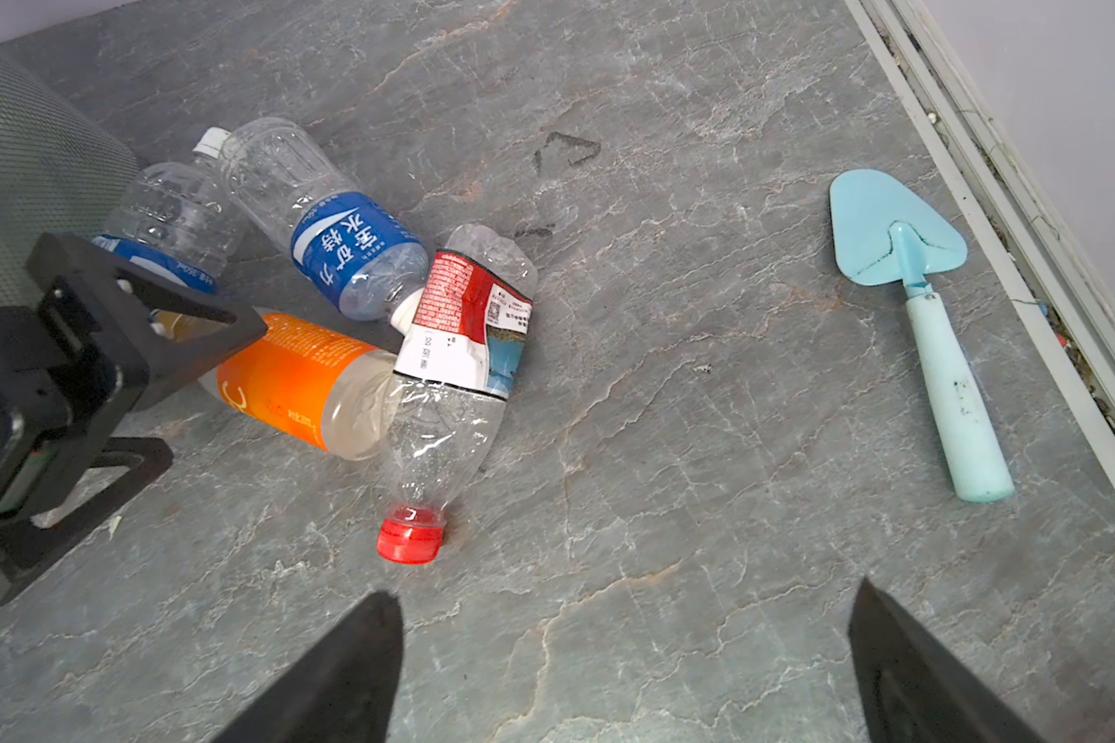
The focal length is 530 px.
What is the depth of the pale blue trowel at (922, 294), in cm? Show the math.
Actual span ~ 16.5 cm
Edge pixels: (857, 169), (992, 428)
Span in the image = sqrt((992 - 857)**2 + (428 - 169)**2) = 292 px
Depth = focal length * actual span / span in the image = 530 * 16.5 / 292 = 29.9 cm
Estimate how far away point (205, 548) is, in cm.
31.3
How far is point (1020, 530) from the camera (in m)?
0.270
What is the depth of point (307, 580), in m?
0.300
